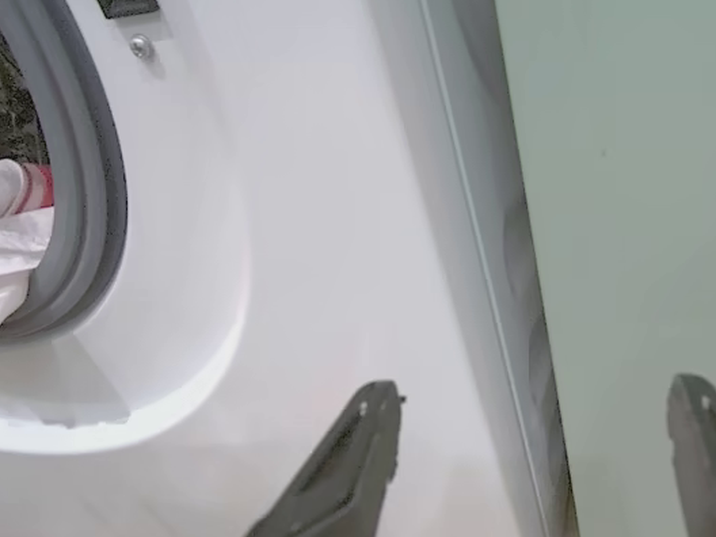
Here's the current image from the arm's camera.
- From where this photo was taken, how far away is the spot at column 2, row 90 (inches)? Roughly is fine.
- 29 in.
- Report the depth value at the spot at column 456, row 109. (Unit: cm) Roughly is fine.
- Roughly 25 cm from the viewpoint.
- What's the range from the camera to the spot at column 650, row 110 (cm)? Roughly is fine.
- The spot at column 650, row 110 sits about 22 cm away.
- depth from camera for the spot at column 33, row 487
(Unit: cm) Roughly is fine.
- 53 cm from the camera.
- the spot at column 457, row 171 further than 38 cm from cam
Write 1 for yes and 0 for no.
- 0
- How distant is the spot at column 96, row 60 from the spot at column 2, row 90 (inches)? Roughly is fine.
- The distance is about 20 in.
